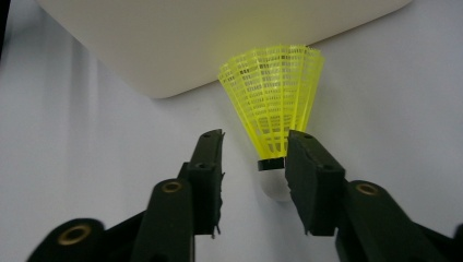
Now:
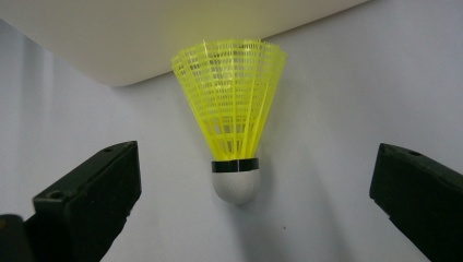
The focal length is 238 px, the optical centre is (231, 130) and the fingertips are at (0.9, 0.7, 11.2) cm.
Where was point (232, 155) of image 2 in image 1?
[279, 153]
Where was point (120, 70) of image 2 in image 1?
[166, 81]
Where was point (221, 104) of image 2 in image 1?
[269, 104]
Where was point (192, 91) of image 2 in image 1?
[241, 94]
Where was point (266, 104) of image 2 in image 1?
[309, 104]
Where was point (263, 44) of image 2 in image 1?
[307, 49]
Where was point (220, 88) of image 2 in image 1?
[268, 90]
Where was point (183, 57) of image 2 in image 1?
[234, 63]
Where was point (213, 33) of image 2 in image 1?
[256, 43]
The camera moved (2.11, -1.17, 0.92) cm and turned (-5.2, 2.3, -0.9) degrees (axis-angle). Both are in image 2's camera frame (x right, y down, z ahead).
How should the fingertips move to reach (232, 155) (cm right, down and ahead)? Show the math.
In image 1: (279, 153)
Lens distortion: small
Without the rotation = (279, 153) rotated by (5.2, -2.3, 0.9) degrees = (269, 132)
Parallax in x = 269 - 232 = 37 px
Pixels from centre = 269 - 231 = 38 px
Depth = (focal length × move right - pixels from centre × move ahead) / parallax = (238 × 2.11 - 38 × 0.92) / 37 = (502.18 - 34.96) / 37 = 467.22 / 37 = 12.6 cm
Right of the camera = (x - centre x) × depth / focal length = (232 - 231) × 12.6 / 238 = 0.1 cm
Down from the camera = (y - centre y) × depth / focal length = (155 - 130) × 12.6 / 238 = 1.3 cm
From the fingertips = (right, down, depth) - fingertips = (0.1, 1.3, 12.6) - (0.9, 0.7, 11.2) = (-0.8, 0.6, 1.4) cm
Would closing now pinch that exact spot? maybe
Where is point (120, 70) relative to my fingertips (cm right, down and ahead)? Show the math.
In image 1: (166, 81)
Lens distortion: small
Without the rotation = (166, 81) rotated by (5.2, -2.3, 0.9) degrees = (155, 56)
Parallax in x = 155 - 120 = 35 px
Pixels from centre = 155 - 231 = -76 px
Depth = (focal length × move right - pixels from centre × move ahead) / parallax = (238 × 2.11 - (-76) × 0.92) / 35 = (502.18 - (-69.92)) / 35 = 572.1 / 35 = 16.3 cm
Right of the camera = (x - centre x) × depth / focal length = (120 - 231) × 16.3 / 238 = -7.6 cm
Down from the camera = (y - centre y) × depth / focal length = (70 - 130) × 16.3 / 238 = -4.1 cm
From the fingertips = (right, down, depth) - fingertips = (-7.6, -4.1, 16.3) - (0.9, 0.7, 11.2) = (-8.5, -4.8, 5.1) cm
Would closing now pinch that exact spot? no
